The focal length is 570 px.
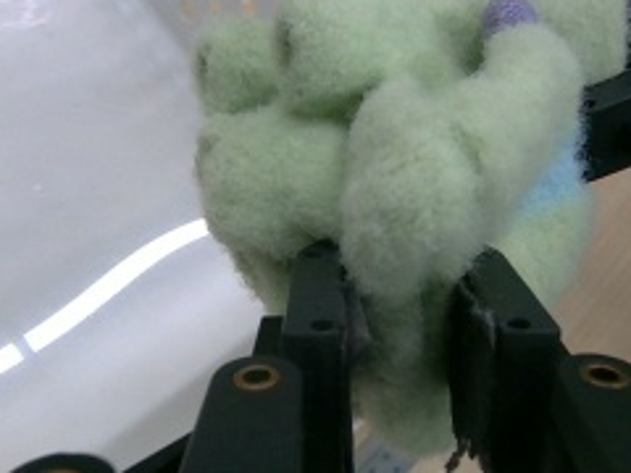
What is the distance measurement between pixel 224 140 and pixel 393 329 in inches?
1.64

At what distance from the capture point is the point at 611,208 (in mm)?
377

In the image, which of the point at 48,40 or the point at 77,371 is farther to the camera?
the point at 48,40

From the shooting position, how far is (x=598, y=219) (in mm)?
364

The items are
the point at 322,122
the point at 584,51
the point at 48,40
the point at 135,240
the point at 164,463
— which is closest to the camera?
the point at 164,463

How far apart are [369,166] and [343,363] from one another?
2.8 cm

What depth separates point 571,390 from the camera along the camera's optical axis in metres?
0.062

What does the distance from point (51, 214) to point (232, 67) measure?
0.158 meters

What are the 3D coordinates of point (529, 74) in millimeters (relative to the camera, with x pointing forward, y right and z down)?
(104, 40, -30)

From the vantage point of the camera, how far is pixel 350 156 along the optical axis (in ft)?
0.292

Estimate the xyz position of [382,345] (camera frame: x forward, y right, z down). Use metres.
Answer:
(0.092, 0.011, 0.018)

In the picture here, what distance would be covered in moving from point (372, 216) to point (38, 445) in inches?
6.54

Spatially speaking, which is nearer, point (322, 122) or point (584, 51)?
point (322, 122)

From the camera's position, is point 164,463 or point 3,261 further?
point 3,261

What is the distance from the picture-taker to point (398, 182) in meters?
0.079

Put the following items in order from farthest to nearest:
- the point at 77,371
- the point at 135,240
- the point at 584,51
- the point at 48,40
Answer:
the point at 48,40 > the point at 135,240 > the point at 77,371 > the point at 584,51

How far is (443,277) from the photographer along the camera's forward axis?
8.7cm

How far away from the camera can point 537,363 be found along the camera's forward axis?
0.069 meters

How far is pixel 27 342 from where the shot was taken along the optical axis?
8.08 inches

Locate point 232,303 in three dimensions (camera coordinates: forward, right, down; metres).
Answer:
(0.242, -0.034, 0.028)

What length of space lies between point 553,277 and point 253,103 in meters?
0.062

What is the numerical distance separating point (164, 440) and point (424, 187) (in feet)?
0.553

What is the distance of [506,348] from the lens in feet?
0.229
